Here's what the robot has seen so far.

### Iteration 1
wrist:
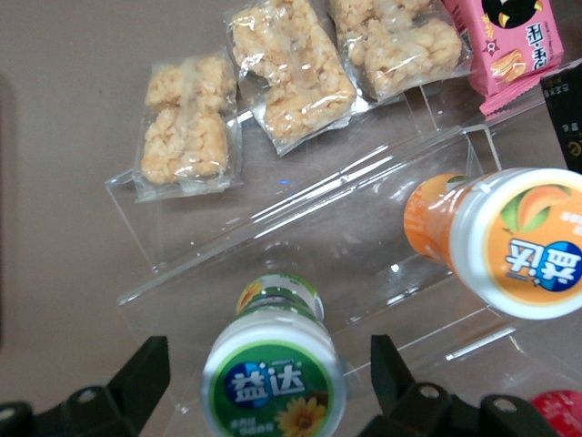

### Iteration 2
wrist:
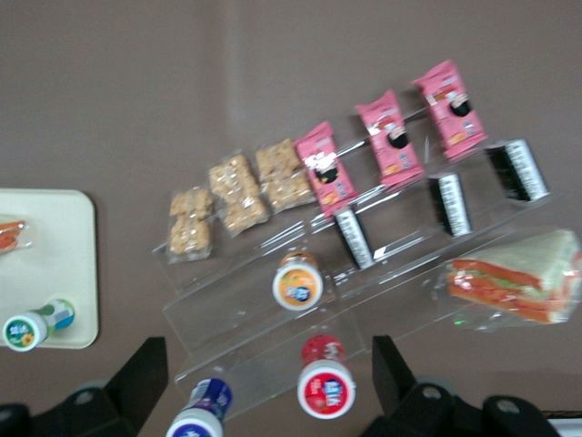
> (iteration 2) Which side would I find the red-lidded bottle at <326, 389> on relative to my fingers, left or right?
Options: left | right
right
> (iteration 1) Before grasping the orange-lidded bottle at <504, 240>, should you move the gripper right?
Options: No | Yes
Yes
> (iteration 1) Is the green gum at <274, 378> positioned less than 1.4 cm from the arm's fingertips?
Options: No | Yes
No
